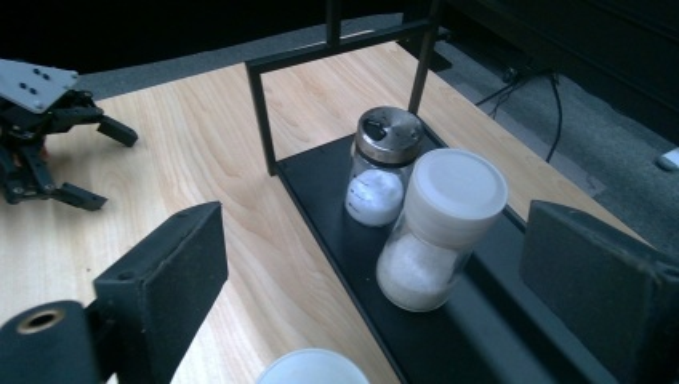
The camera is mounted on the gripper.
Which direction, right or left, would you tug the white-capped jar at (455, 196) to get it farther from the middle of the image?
right
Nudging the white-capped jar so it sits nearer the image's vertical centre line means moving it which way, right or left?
left
